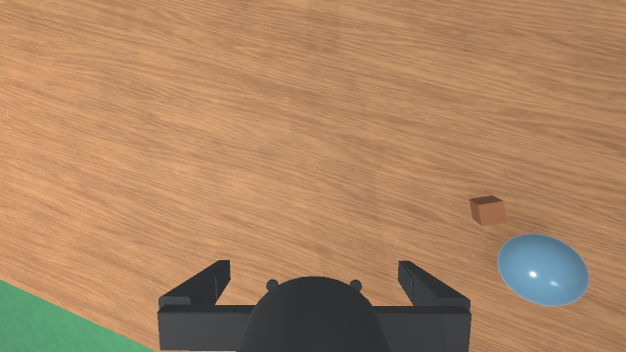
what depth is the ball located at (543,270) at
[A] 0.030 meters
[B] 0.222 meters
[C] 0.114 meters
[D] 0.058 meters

[B] 0.222 meters

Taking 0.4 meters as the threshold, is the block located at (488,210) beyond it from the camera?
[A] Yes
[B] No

[B] No

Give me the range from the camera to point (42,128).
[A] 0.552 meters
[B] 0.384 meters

[B] 0.384 meters

